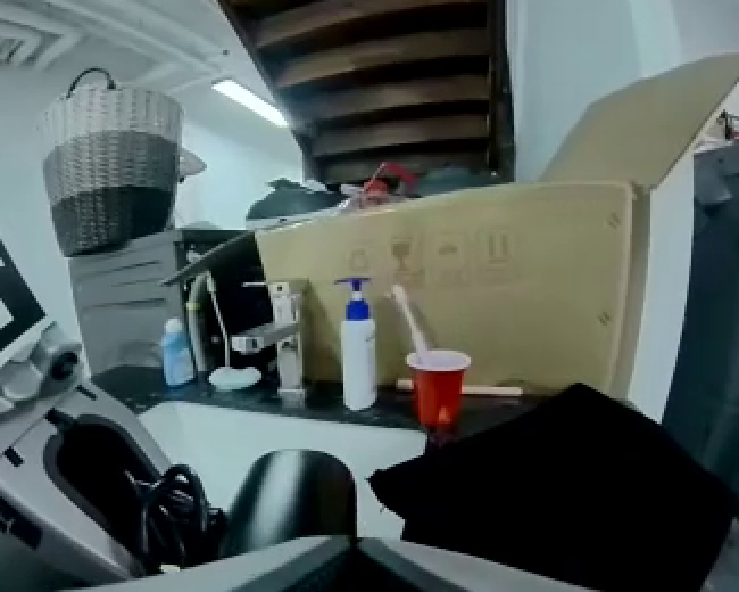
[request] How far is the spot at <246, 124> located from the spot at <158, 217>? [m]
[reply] Roughly 2.65 m.
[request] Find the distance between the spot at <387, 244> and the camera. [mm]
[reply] The spot at <387, 244> sits about 457 mm away.
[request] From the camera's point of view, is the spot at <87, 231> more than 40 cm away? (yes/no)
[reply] Yes.
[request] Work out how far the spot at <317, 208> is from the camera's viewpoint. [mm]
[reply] About 1548 mm.
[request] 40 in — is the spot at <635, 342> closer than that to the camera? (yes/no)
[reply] Yes.
